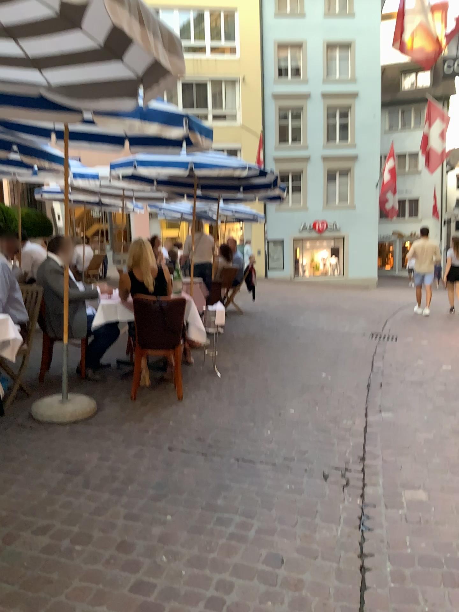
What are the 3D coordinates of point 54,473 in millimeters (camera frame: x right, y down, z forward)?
(-936, 939, 2754)

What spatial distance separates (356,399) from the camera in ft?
13.2

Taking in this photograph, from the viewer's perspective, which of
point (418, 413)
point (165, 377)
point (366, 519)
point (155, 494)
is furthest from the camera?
point (165, 377)

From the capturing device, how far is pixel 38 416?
3.43m

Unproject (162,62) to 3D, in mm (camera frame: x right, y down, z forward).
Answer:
(-249, -896, 1930)

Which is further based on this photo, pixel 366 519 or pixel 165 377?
pixel 165 377

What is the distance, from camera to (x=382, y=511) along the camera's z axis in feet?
8.05

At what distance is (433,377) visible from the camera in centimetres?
444

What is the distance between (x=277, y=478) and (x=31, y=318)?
2.48 metres

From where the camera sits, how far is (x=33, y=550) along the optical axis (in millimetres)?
2107

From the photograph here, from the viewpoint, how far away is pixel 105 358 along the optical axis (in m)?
4.59

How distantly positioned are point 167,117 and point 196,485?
202 centimetres

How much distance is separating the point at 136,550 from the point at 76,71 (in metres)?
2.20

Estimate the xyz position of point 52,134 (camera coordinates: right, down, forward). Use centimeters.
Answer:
(-143, -134, 414)

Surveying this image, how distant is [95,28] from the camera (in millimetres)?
2152

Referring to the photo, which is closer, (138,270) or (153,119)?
(153,119)

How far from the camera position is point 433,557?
2107 millimetres

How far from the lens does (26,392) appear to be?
4035mm

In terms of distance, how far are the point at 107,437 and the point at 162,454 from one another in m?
0.43

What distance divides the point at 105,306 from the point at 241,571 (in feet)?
9.38

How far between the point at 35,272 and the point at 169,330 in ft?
3.92

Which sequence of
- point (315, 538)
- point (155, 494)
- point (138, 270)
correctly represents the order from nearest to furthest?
1. point (315, 538)
2. point (155, 494)
3. point (138, 270)
